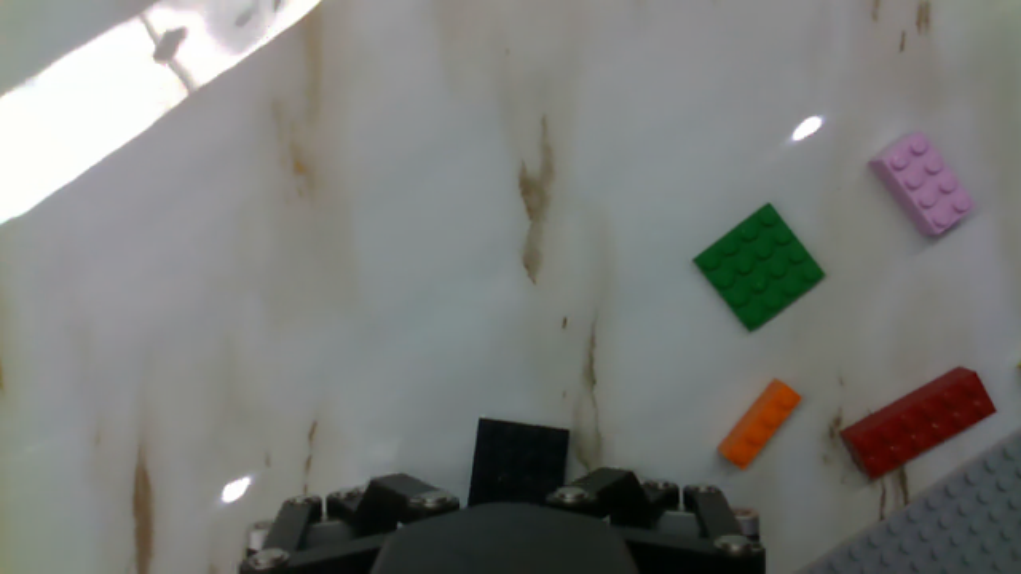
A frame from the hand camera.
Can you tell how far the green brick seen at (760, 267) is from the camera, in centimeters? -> 24.6
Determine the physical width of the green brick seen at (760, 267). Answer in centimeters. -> 3.2
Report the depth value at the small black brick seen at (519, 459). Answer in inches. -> 9.7
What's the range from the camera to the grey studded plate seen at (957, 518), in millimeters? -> 253
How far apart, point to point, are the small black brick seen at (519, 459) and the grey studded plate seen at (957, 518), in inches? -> 6.1
